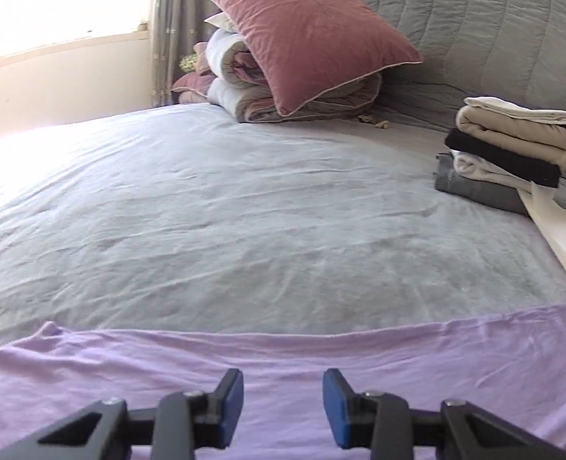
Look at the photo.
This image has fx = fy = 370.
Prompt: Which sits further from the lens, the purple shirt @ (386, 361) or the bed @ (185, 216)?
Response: The bed

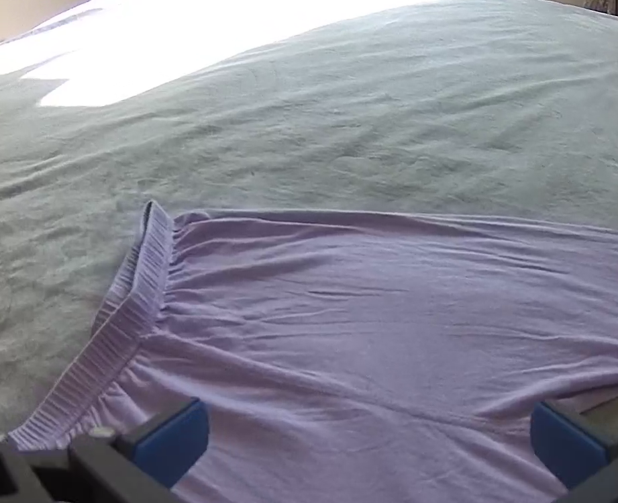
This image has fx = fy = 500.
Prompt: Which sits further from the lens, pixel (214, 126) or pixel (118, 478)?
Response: Pixel (214, 126)

